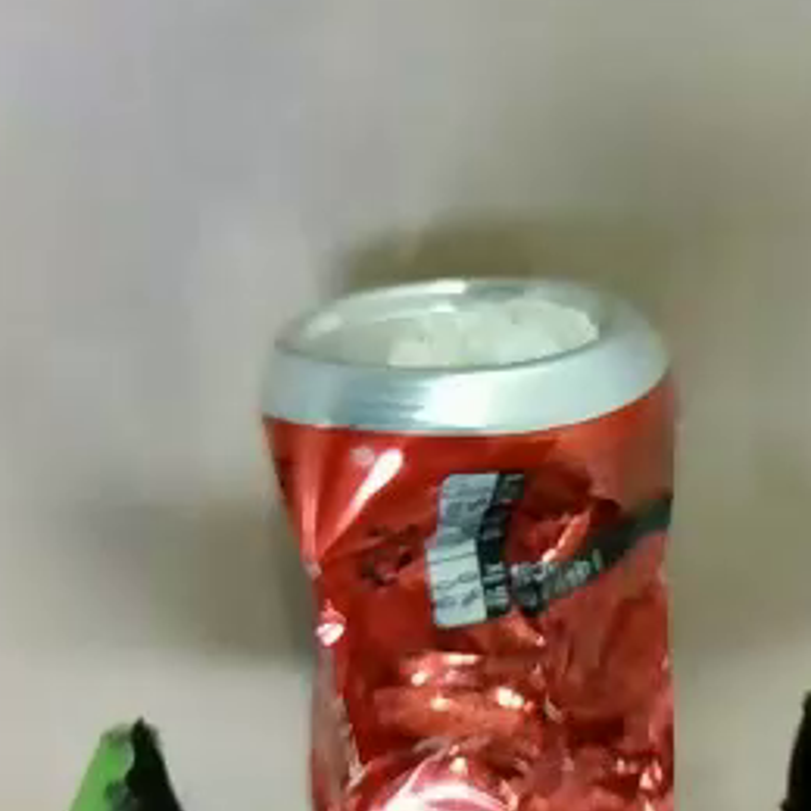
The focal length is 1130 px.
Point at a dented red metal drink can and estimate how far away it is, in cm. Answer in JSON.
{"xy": [472, 672], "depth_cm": 13.0}
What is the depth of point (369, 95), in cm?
15.0
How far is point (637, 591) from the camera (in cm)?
13.4
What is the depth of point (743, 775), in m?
0.187
